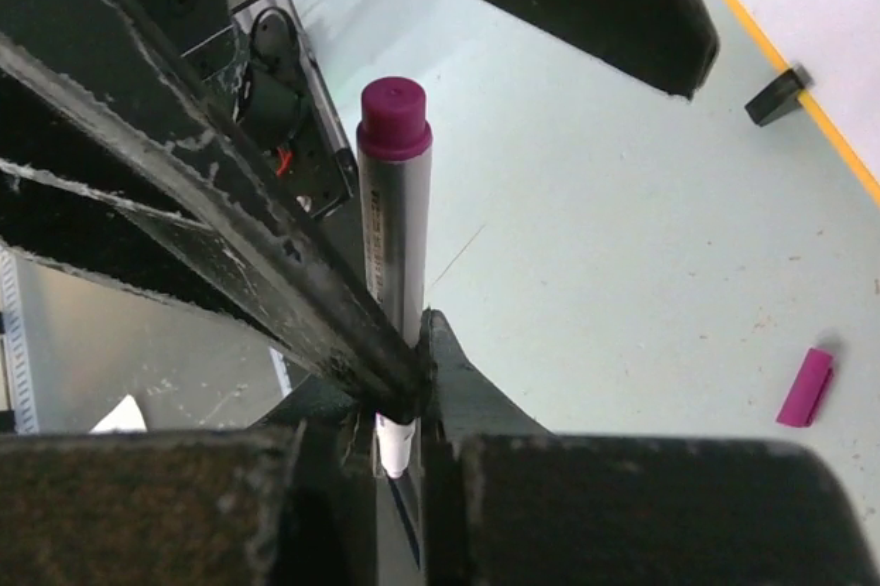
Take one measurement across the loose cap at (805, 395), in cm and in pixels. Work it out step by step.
Real size ≈ 4.3 cm
Endpoints: (791, 427), (826, 350)
Size in the image = √((826 - 791)² + (427 - 350)²) = 85 px
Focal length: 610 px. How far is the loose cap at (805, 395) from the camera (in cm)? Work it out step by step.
Distance = focal length × real size / size in the image = 610 × 4.3 / 85 = 30.9 cm
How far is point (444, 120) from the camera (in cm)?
44.4
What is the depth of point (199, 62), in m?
0.12
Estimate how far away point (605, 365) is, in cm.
36.2
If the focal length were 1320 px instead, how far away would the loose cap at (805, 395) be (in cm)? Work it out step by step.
Distance = focal length × real size / size in the image = 1320 × 4.3 / 85 = 66.8 cm
